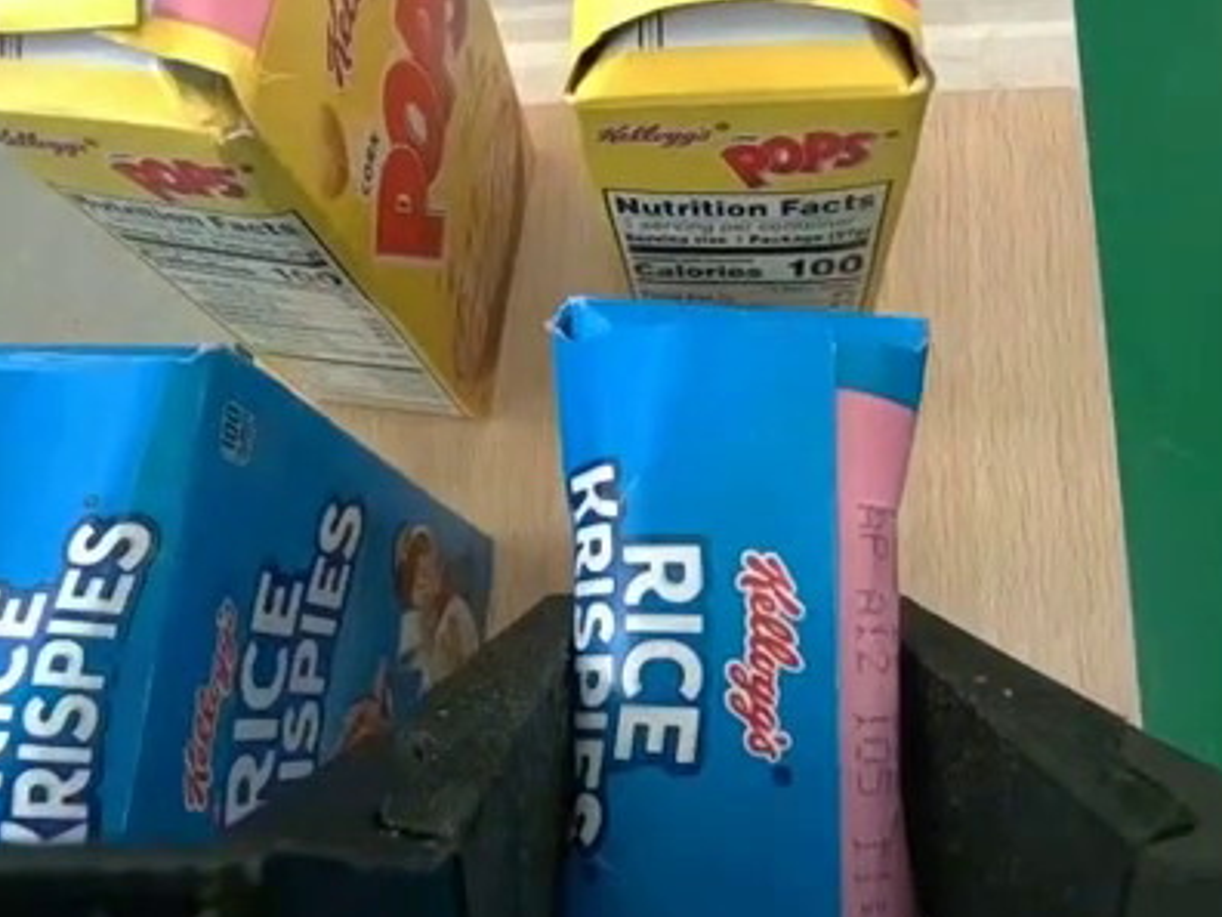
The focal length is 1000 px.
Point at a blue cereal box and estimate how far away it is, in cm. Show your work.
Position in the image: (732, 409)
Edge pixels: (572, 654), (896, 654)
Size in the image = 896 − 572 = 324 px
Physical size ≈ 2.8 cm
Distance from the camera = focal length × physical size / size in the image = 1000 × 2.8 / 324 = 8.6 cm
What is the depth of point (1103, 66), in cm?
39.5
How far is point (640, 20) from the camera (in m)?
0.108
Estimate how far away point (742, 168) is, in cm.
12.0
